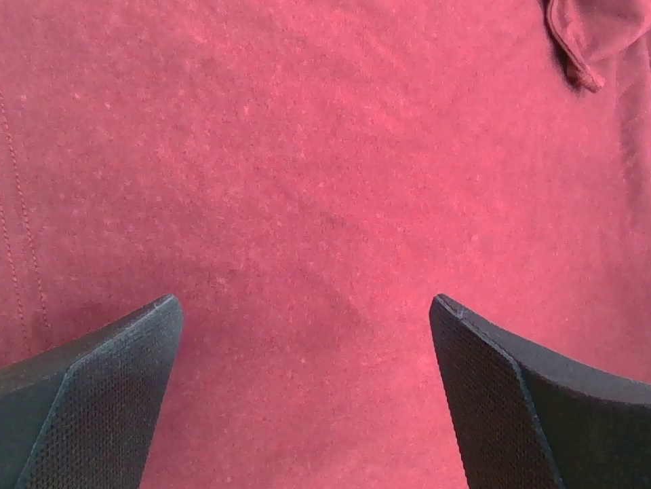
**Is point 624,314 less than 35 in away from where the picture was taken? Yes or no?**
Yes.

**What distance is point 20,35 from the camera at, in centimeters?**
16.3 cm.

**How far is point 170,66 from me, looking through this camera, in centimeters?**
19.1 cm.

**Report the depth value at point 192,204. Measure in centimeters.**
19.4 cm.

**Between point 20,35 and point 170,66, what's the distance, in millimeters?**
54 mm.

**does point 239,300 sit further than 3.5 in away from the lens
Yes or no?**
Yes.

